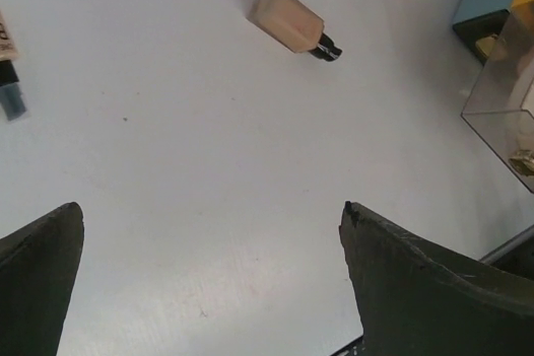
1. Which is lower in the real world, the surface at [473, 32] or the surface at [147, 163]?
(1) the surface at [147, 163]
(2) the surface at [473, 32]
1
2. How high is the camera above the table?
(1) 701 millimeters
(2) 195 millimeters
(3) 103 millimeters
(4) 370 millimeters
4
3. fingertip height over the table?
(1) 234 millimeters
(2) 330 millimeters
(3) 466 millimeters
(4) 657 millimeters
1
